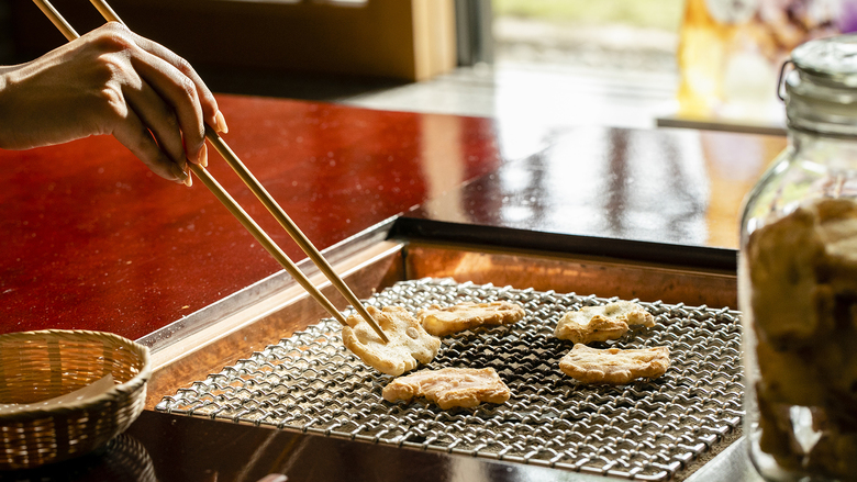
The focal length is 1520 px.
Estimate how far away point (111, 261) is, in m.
1.307
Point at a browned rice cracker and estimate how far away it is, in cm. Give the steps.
Location: (469, 316)
Opposite edges: (421, 321), (523, 311)
Span in pixels = sqrt((523 - 421)^2 + (321 - 311)^2) = 102 px
Real span ≈ 8.0 cm
Distance = focal length * real span / span in pixels = 1520 * 8.0 / 102 = 119.2 cm
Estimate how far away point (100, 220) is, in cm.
142.6
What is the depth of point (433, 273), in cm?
135.8
